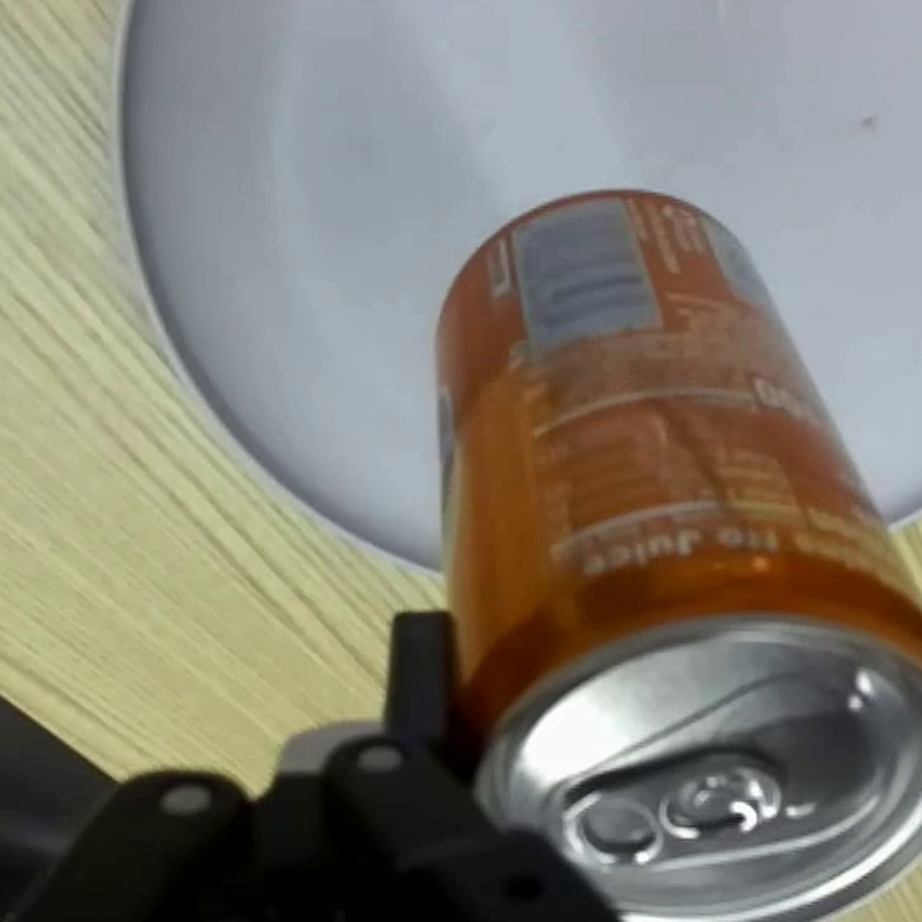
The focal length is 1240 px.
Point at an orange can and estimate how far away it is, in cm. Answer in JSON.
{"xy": [701, 645], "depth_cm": 11.8}
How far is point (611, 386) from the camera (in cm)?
14.6
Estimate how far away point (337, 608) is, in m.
0.384
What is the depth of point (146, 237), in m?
0.282
